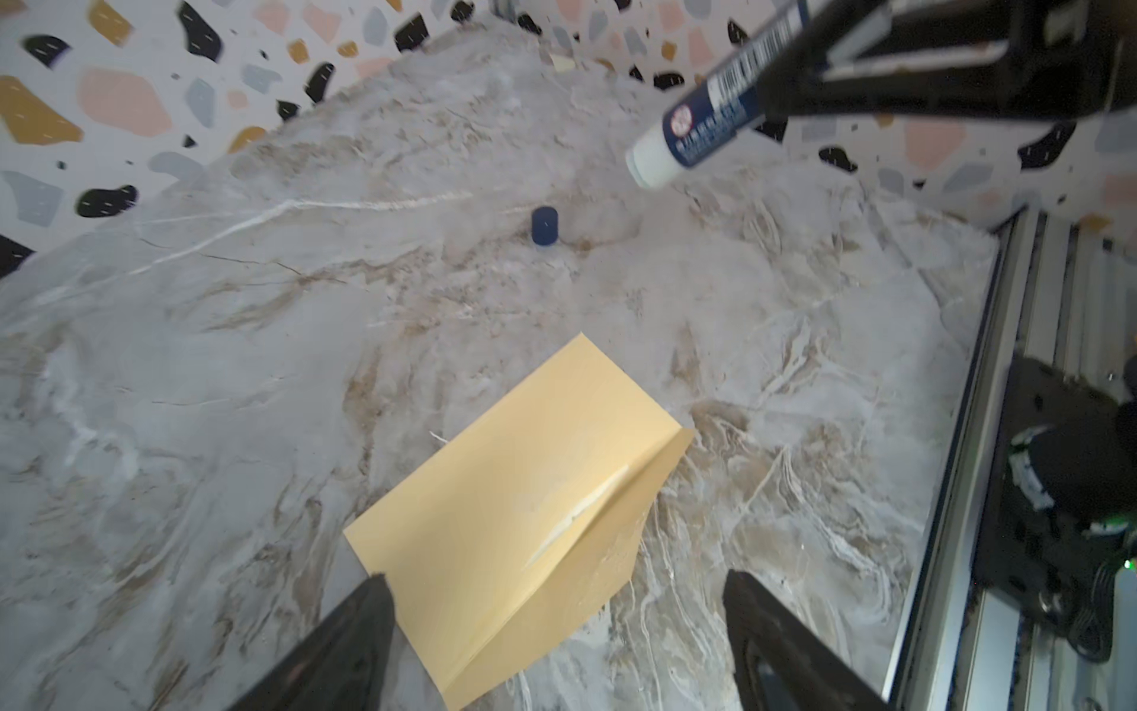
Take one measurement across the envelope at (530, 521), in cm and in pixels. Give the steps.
Physical size ≈ 14.3 cm
Opposite edges: (458, 435), (601, 607)
Size in the image = √((601 - 458)² + (607 - 435)²) = 224 px
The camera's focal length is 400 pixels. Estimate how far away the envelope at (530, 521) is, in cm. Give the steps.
Distance from the camera = focal length × physical size / size in the image = 400 × 14.3 / 224 = 25.5 cm
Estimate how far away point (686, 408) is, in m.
0.310
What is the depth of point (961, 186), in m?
0.452
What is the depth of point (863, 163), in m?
0.492
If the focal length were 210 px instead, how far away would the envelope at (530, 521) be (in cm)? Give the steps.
Distance from the camera = focal length × physical size / size in the image = 210 × 14.3 / 224 = 13.4 cm
